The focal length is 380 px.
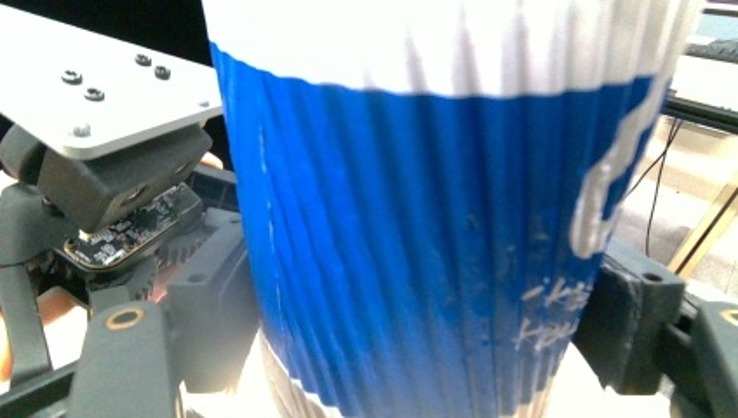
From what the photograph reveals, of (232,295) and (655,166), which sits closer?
(232,295)

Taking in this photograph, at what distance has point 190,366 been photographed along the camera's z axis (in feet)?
0.220

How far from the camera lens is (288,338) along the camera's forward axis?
0.065 m

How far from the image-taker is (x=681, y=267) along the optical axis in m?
1.394

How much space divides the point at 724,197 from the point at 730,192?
2.1 centimetres

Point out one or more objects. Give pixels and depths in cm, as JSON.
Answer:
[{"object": "blue cup", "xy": [418, 229], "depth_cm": 4.9}]

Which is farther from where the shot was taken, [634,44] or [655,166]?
[655,166]

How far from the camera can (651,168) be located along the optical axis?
4.367ft

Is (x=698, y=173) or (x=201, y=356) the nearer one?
(x=201, y=356)

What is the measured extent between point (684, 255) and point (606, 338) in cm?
171.9

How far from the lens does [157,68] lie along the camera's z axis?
11.0cm

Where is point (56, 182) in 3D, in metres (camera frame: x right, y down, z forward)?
(-0.083, -0.007, 0.100)

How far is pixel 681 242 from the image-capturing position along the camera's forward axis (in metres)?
1.411

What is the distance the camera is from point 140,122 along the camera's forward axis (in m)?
0.098

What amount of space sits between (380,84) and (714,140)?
5.309 feet

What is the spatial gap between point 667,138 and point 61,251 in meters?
1.588

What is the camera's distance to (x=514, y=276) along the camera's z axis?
0.171ft

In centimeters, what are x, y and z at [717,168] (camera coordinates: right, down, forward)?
(115.0, -13.7, 123.1)
